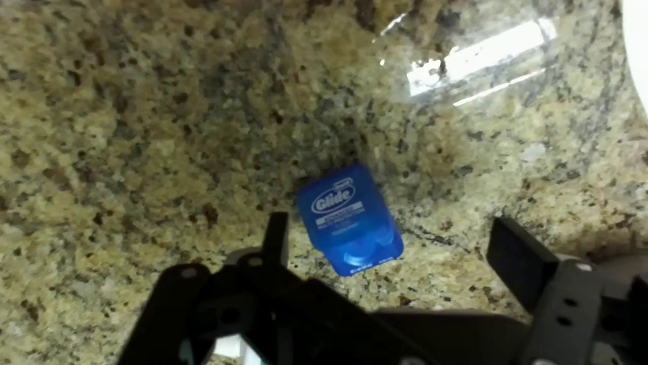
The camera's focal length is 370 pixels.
Question: Does the blue box at (354, 234) surpass 0.017 meters in width? Answer in JSON.
Answer: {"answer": true}

Question: what depth is the blue box at (354, 234) at
Give it in m. Answer in JSON.
Answer: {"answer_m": 0.180}

